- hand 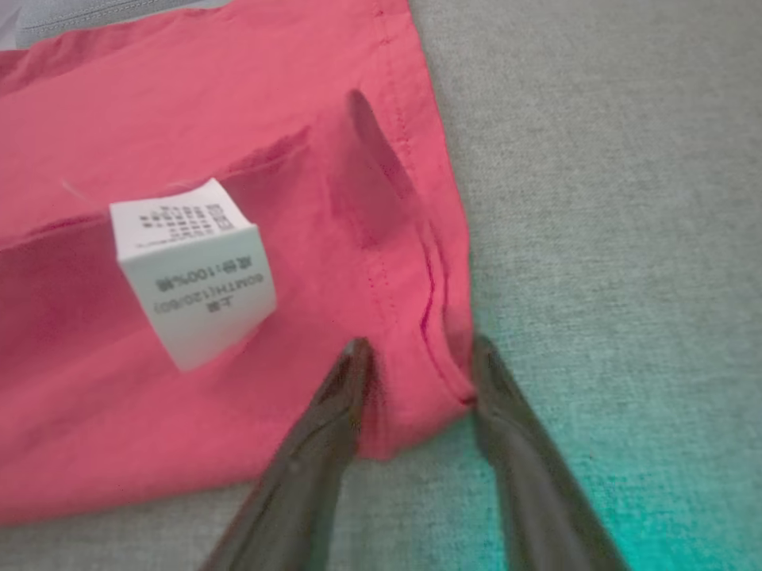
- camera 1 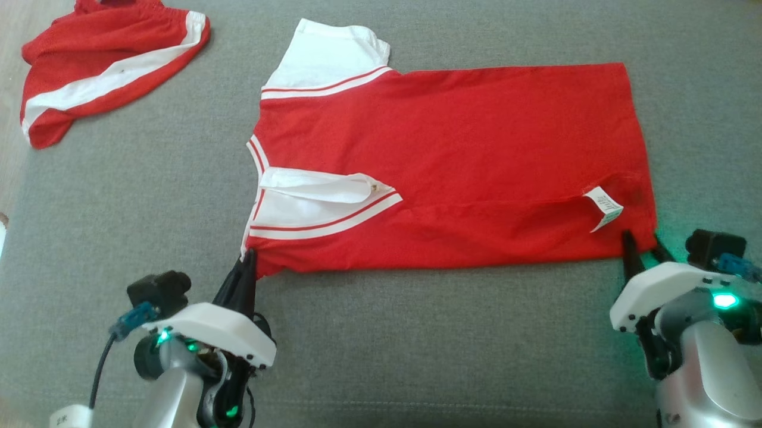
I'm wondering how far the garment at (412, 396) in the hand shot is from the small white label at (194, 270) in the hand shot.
0.057 m
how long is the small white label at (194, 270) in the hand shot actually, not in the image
0.041 m
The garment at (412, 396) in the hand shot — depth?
0.095 m
